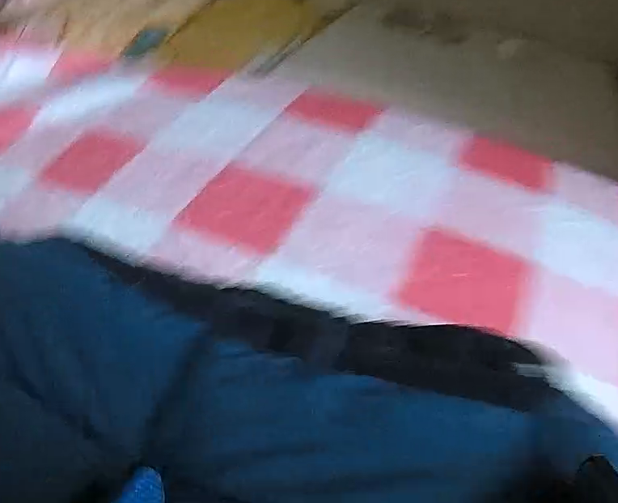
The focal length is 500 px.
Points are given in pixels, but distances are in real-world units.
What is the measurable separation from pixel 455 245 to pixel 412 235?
0.068 feet

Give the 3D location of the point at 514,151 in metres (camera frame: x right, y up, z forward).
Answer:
(0.124, 0.065, 0.290)

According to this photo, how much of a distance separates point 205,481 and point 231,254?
0.117 m

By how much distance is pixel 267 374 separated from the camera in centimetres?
14.5

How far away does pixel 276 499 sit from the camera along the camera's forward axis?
12.0 cm

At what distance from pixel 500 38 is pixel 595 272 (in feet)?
2.516

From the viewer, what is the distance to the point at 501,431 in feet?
0.413

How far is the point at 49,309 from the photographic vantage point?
0.157 m

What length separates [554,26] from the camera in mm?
823

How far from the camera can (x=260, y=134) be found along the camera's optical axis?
292 mm

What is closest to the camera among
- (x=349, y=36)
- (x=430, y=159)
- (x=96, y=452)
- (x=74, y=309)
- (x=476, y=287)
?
(x=96, y=452)

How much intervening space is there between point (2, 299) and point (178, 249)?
0.290ft

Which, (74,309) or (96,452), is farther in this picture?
(74,309)

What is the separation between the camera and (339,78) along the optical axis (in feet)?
2.247

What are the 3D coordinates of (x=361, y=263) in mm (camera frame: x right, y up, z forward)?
(23, -5, 222)

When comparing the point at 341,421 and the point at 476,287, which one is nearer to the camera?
the point at 341,421

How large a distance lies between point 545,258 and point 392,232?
77mm

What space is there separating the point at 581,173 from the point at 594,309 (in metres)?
0.110

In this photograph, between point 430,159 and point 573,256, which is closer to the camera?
point 573,256

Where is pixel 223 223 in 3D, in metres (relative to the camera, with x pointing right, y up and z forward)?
(-0.041, 0.014, 0.239)

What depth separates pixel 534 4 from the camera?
81.3 centimetres

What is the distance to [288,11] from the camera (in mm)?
883

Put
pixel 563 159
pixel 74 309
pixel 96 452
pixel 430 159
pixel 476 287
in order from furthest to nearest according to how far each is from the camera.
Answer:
pixel 563 159
pixel 430 159
pixel 476 287
pixel 74 309
pixel 96 452
